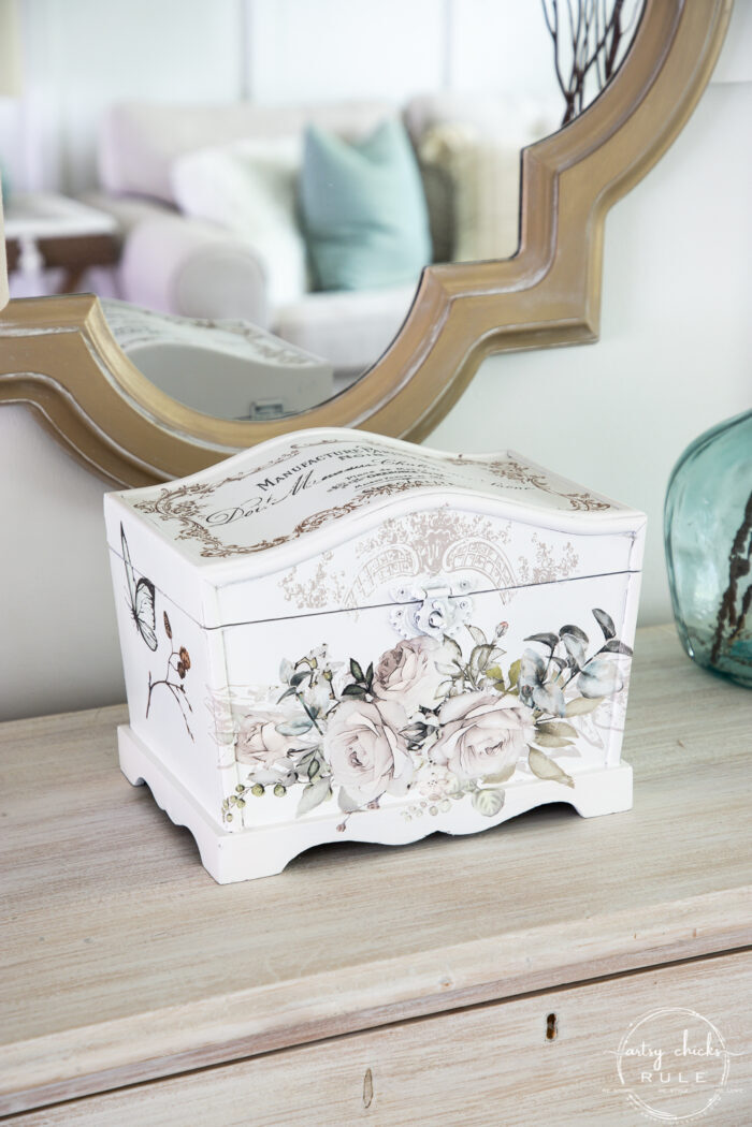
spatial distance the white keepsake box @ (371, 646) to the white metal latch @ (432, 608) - 0.04 m
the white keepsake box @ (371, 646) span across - 0.29 m
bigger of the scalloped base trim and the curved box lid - The curved box lid
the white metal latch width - 0.04 m
